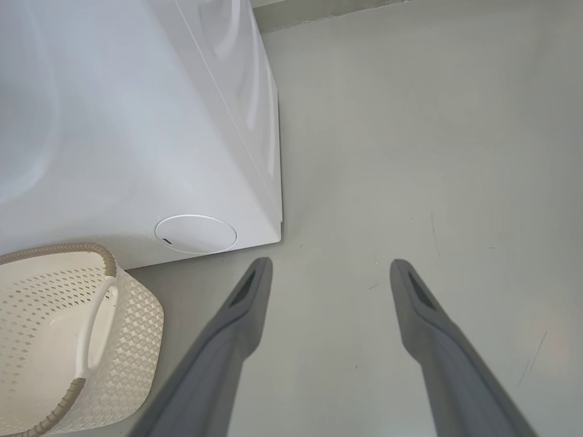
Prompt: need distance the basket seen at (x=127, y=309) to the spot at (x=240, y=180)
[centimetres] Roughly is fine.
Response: Around 20 cm.

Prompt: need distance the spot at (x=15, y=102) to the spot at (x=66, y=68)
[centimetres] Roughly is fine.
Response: Around 8 cm.

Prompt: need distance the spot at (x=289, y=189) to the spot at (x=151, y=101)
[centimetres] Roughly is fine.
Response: Around 28 cm.

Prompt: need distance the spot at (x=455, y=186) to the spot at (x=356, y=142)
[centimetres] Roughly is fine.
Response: Around 19 cm.

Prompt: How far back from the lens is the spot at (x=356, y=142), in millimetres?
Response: Around 527 mm.

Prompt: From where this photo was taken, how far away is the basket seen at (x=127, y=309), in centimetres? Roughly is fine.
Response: Around 36 cm.

